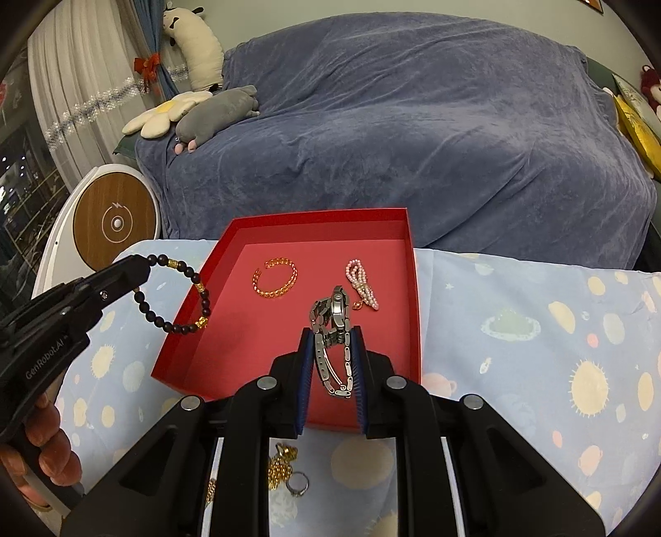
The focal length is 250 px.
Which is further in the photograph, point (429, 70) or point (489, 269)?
point (429, 70)

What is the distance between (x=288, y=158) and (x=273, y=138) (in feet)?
0.360

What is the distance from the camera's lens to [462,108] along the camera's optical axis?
2.255 feet

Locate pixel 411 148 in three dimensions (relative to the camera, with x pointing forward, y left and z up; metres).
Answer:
(0.615, -0.219, 0.325)

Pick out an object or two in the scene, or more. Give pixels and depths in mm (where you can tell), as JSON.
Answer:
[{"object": "gold bracelet", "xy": [275, 278]}, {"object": "gold chain", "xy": [281, 466]}, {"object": "silver watch", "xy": [332, 326], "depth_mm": 124}, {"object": "pink pearl bracelet", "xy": [362, 284]}, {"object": "ring", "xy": [298, 483]}]

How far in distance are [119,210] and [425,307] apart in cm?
117.8

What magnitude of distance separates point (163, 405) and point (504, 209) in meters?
0.850

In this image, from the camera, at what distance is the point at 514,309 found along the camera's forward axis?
21.7cm

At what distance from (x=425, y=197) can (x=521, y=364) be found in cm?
57.1

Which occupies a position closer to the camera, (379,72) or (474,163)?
(474,163)

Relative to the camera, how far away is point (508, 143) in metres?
0.526

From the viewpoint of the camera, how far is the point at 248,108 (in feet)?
3.315

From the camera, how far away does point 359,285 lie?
26.9 centimetres

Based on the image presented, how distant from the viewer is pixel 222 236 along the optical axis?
319mm

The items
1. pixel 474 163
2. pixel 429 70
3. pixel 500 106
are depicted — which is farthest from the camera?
pixel 429 70

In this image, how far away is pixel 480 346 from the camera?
0.202m

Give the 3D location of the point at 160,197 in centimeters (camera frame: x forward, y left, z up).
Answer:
(97.6, 80.4, 33.6)

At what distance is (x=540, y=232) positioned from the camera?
0.564 metres
